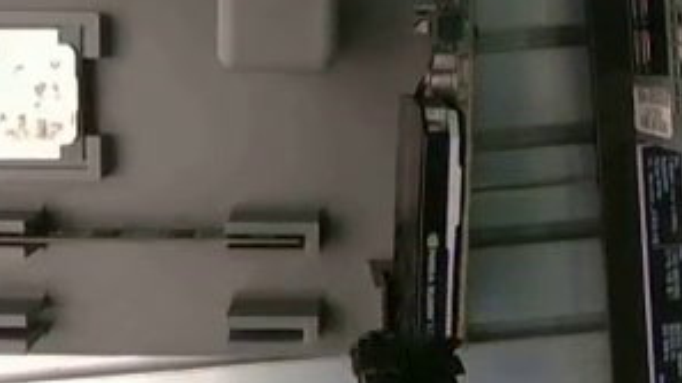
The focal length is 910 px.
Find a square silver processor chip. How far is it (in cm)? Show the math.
Pixel: (19, 74)
Opposite edges: (21, 28), (21, 161)
Size in the image = 161 - 28 = 133 px
Physical size: about 5.1 cm
Distance from the camera = focal length * physical size / size in the image = 910 * 5.1 / 133 = 34.9 cm
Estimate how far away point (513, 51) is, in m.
0.367
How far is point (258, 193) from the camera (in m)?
0.363
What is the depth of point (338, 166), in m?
0.363
